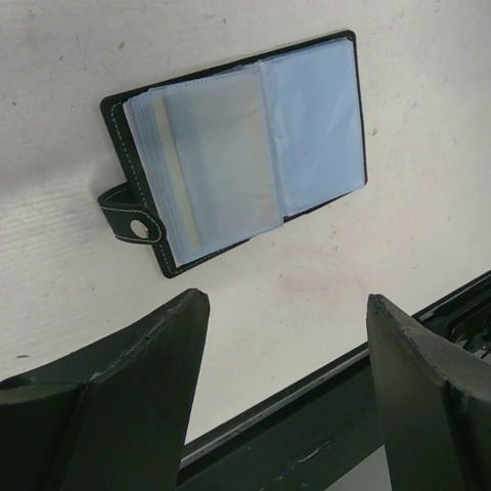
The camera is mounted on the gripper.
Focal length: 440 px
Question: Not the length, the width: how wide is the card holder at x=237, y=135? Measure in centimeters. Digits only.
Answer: 9.6

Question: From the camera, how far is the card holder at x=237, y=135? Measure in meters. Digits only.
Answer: 0.237

